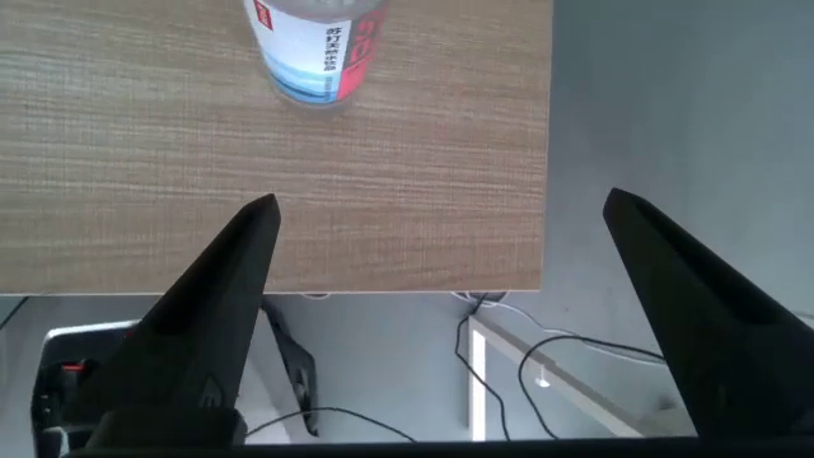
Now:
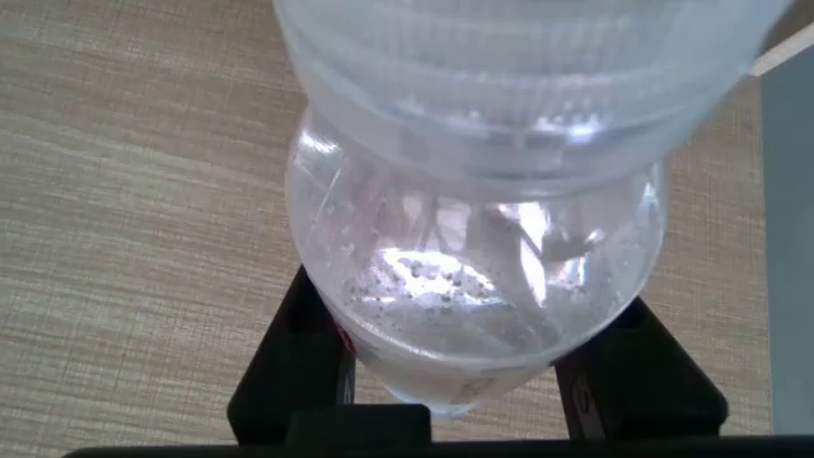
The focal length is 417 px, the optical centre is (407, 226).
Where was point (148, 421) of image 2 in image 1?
[65, 155]
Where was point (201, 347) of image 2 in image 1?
[94, 97]
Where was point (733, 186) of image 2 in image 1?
out of view
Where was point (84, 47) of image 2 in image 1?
out of view
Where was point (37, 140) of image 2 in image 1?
out of view
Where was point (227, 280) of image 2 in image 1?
[101, 41]
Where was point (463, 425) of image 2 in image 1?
[318, 140]
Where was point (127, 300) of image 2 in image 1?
[14, 63]
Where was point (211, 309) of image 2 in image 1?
[94, 66]
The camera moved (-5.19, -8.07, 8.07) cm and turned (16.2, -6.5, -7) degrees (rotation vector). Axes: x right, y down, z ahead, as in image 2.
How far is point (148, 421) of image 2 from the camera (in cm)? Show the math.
Match in image 1: (65, 155)
Lens distortion: small
Without the rotation = (65, 155) rotated by (-16.2, 6.5, 7) degrees = (146, 240)
Disparity in y = 240 - 421 = -181 px
Pixels from centre = 240 - 226 = 14 px
Depth = (focal length × move down - pixels from centre × move ahead) / disparity = (417 × (-8.07) - 14 × 8.07) / (-181) = (-3365.19 - 112.98) / (-181) = -3478.17 / (-181) = 19.2 cm
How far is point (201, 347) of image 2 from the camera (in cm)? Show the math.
Match in image 1: (94, 97)
Lens distortion: small
Without the rotation = (94, 97) rotated by (-16.2, 6.5, 7) degrees = (185, 194)
Disparity in y = 194 - 347 = -153 px
Pixels from centre = 194 - 226 = -32 px
Depth = (focal length × move down - pixels from centre × move ahead) / disparity = (417 × (-8.07) - (-32) × 8.07) / (-153) = (-3365.19 - (-258.24)) / (-153) = -3106.95 / (-153) = 20.3 cm
